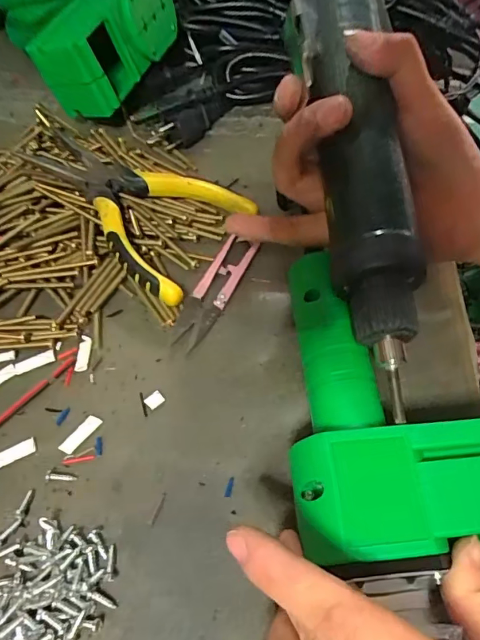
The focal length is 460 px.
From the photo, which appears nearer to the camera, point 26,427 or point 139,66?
point 26,427

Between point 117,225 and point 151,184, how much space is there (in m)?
0.045

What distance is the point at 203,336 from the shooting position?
26.6 centimetres

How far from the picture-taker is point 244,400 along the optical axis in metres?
0.244

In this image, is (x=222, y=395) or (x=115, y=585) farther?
(x=222, y=395)

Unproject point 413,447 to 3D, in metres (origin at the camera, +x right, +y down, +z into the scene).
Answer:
(0.070, 0.052, 0.176)

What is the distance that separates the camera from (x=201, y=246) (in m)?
0.314

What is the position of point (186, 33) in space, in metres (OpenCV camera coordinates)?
(-0.046, -0.250, 0.435)

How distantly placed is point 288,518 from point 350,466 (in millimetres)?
54

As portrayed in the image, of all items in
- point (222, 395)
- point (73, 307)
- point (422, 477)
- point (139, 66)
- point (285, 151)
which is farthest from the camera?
point (139, 66)

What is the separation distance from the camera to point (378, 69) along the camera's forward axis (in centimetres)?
22.1

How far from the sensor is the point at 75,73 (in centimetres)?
34.4

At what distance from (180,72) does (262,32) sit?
0.089 m

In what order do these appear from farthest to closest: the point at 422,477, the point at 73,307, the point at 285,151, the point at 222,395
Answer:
the point at 73,307
the point at 222,395
the point at 285,151
the point at 422,477

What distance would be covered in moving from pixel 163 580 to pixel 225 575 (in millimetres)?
27

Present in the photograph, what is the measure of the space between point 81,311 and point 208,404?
0.095m

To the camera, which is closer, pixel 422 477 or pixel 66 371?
pixel 422 477

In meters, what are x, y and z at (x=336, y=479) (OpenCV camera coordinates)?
(0.038, 0.063, 0.171)

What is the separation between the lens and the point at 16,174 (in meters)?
0.314

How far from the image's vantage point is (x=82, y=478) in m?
0.219

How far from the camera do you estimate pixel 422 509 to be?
0.537 feet

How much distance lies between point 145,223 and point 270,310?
0.337 feet

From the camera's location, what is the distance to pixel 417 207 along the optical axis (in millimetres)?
231
